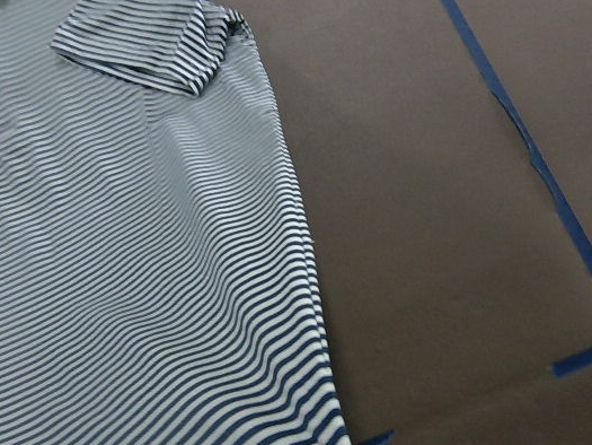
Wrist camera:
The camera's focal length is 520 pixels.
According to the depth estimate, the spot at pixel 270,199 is thirty-six centimetres from the camera.
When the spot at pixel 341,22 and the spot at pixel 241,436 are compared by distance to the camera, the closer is the spot at pixel 241,436.
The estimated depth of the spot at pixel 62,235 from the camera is forty-one centimetres.
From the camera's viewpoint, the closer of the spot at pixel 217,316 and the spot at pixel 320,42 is the spot at pixel 217,316.
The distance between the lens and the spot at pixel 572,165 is thirty-seven centimetres.
